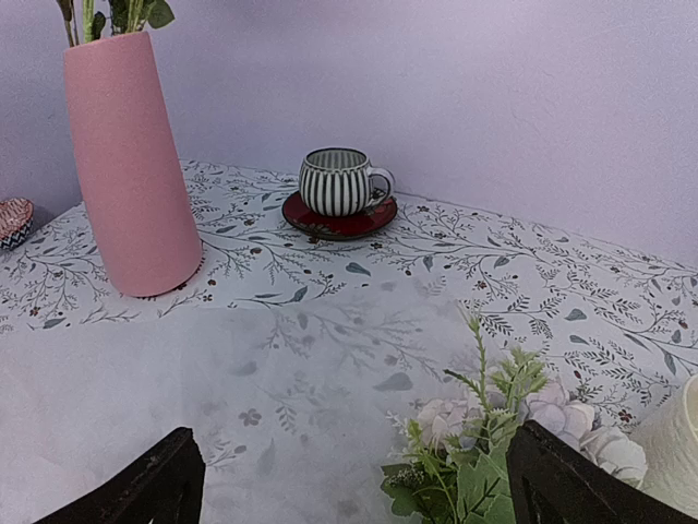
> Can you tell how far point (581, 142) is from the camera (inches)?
Around 16.8 inches.
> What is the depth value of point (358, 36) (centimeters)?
Around 46.9 centimeters.
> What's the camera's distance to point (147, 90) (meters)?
Around 0.282 meters.
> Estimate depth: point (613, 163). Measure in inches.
Around 16.6 inches.
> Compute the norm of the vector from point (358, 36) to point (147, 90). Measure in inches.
Around 12.5 inches.
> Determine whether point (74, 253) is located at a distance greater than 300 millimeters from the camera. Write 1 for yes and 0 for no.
1
